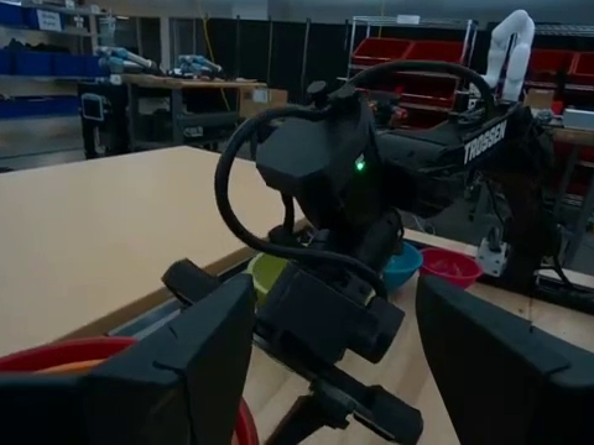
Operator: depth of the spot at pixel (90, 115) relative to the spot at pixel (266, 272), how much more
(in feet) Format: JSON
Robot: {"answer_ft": 10.3}
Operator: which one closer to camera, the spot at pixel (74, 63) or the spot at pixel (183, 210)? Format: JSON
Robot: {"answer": "spot at pixel (183, 210)"}
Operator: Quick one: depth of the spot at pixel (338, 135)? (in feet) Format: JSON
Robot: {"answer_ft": 0.8}
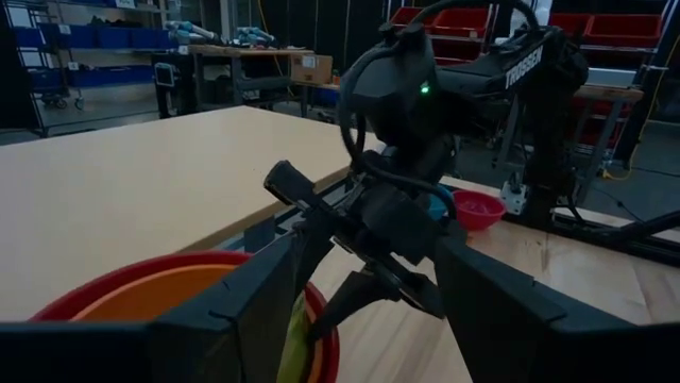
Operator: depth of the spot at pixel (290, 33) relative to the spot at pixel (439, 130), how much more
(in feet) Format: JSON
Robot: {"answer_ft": 15.3}
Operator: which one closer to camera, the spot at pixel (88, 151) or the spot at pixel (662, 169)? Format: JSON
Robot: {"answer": "spot at pixel (88, 151)"}
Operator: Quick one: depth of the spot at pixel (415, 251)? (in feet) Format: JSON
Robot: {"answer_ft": 0.8}
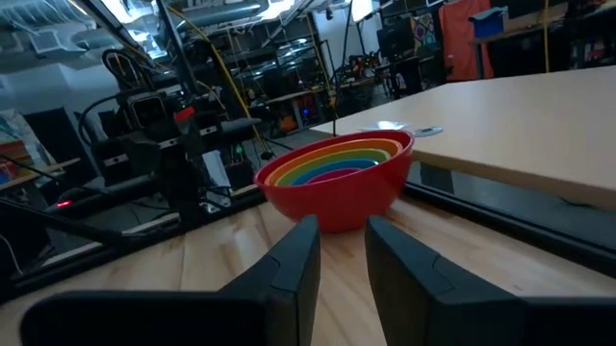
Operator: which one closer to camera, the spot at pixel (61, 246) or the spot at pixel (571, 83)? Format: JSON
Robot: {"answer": "spot at pixel (61, 246)"}
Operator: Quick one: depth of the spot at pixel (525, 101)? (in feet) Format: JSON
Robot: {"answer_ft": 2.6}
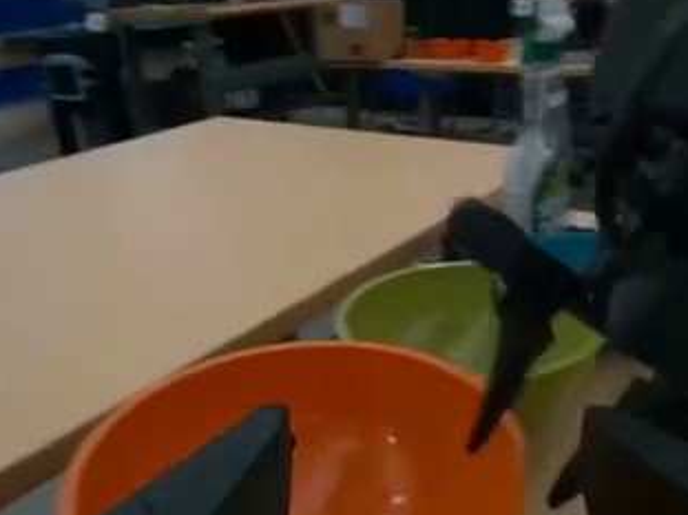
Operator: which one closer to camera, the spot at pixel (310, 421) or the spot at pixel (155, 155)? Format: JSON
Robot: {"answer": "spot at pixel (310, 421)"}
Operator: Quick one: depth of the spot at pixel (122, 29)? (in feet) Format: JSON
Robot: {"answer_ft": 12.2}
